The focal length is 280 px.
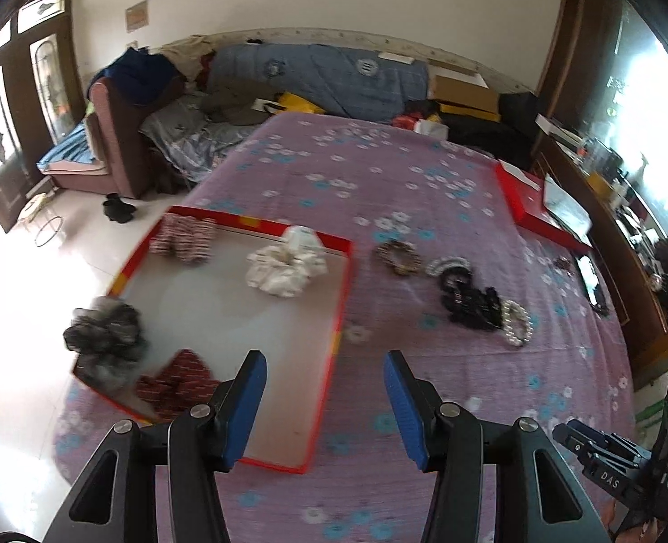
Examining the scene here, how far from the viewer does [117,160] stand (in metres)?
1.240

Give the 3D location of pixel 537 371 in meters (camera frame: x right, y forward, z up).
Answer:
(0.279, 0.280, -0.130)

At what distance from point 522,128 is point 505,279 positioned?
1281 millimetres

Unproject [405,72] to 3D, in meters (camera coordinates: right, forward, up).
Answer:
(0.418, 1.246, 1.149)

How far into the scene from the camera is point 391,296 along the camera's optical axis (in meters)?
0.330

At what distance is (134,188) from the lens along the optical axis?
1.459 metres

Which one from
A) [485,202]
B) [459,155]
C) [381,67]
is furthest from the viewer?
[381,67]

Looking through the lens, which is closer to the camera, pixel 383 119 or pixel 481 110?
pixel 481 110

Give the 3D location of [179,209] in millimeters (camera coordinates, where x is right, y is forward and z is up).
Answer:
(-215, 336, 89)

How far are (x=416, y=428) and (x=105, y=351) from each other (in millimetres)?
266

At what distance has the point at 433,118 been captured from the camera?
1081 millimetres

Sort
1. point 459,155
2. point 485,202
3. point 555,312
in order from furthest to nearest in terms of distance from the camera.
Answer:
point 459,155 > point 485,202 > point 555,312

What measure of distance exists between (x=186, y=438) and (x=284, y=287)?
218 millimetres

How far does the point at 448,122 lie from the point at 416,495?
1387mm

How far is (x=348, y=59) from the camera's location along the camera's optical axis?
1275 millimetres

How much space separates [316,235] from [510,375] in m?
0.307

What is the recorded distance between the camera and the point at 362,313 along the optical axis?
31.1 cm

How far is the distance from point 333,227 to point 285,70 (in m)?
1.550

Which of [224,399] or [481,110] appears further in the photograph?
[481,110]

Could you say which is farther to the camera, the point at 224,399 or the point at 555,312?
the point at 555,312

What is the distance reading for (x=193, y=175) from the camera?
52.68 inches

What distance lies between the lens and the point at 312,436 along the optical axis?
21.7cm

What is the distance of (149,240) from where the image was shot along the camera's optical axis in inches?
11.98
